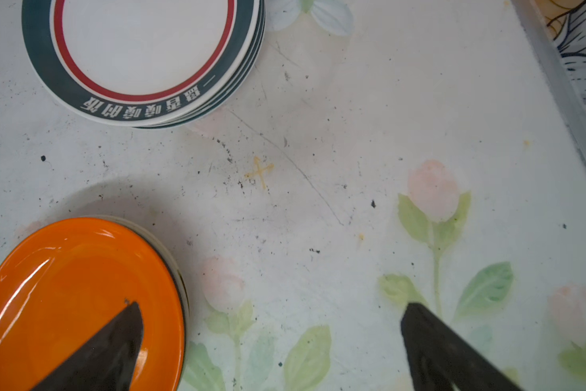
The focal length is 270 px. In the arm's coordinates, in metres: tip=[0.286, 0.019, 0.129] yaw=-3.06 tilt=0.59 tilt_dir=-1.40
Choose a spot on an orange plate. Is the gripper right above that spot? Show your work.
Orange plate: pixel (83, 267)
Spot straight below the gripper: (279, 252)
Offset right in the picture ≈ -0.151 m
Offset up in the picture ≈ -0.007 m
Picture right, in the arm's axes = (cos(yaw), sin(yaw)) = (cos(-3.06), sin(-3.06)) = (-0.997, -0.082)
Picture up, in the arm's axes = (-sin(yaw), cos(yaw)) = (0.082, -0.997)
Move = offset right × picture right + offset up × picture up = -0.151 × (-0.997, -0.082) + (-0.007) × (0.082, -0.997) = (0.150, 0.019) m
Goal = tip + move = (0.286, 0.019) + (0.150, 0.019) = (0.436, 0.038) m
Distance to move = √(0.150² + 0.019²) = 0.151 m
Lined up (within 0.02 m)? 0.151 ≥ 0.02, so no
